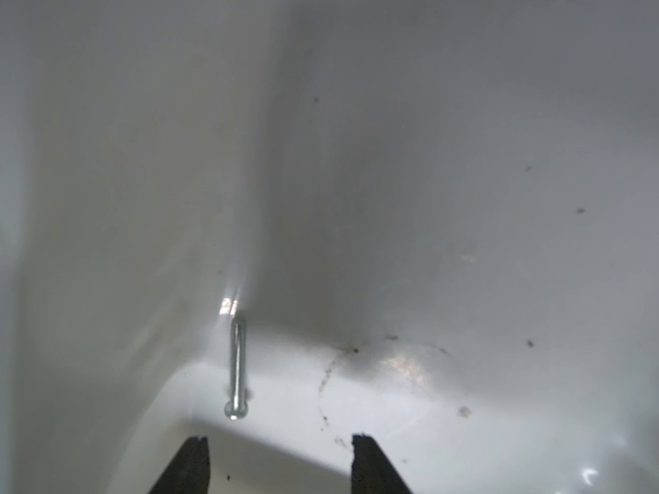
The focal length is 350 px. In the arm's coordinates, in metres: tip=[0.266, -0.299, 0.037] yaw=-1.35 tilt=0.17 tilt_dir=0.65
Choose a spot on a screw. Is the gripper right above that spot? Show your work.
Screw: at (236, 408)
Going straight down, the gripper lands at: (294, 391)
Gap right in the picture ≈ -0.020 m
Gap up in the picture ≈ -0.009 m
Picture right, in the arm's axes = (cos(yaw), sin(yaw)) = (cos(-1.35), sin(-1.35)) = (0.219, -0.976)
Picture up, in the arm's axes = (-sin(yaw), cos(yaw)) = (0.976, 0.219)
Move = gap right × picture right + gap up × picture up = -0.020 × (0.219, -0.976) + (-0.009) × (0.976, 0.219) = (-0.013, 0.018) m
Goal = tip + move = (0.266, -0.299) + (-0.013, 0.018) = (0.253, -0.281) m
Length of the move = √((-0.013)² + 0.018²) = 0.022 m
Lined up (within 0.02 m)? 0.022 ≥ 0.02, so no
